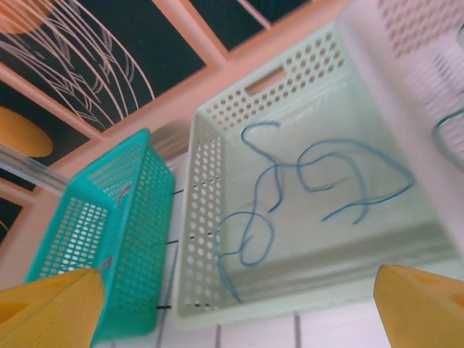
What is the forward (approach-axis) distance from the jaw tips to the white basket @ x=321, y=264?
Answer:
158 millimetres.
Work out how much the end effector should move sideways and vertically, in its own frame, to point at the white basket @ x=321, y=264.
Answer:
91 millimetres to the right, 143 millimetres down.
